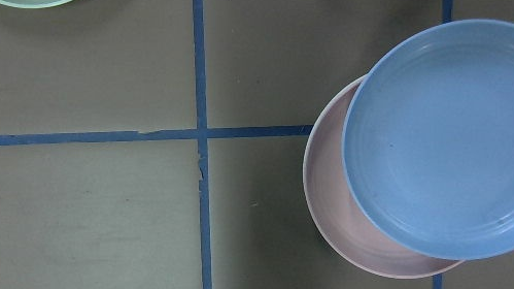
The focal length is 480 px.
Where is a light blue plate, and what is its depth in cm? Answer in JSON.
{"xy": [443, 143], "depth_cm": 44.0}
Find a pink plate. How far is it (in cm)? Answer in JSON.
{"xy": [337, 216], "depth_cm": 47.2}
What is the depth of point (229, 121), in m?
0.474
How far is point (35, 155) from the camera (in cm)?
47.7
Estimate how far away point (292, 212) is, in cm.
48.6
